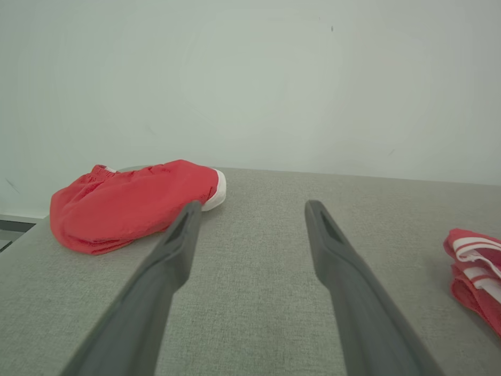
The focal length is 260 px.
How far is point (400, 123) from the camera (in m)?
0.58
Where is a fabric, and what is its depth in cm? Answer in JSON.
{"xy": [115, 206], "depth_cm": 28.1}
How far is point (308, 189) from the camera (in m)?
0.40
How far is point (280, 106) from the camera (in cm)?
58.5
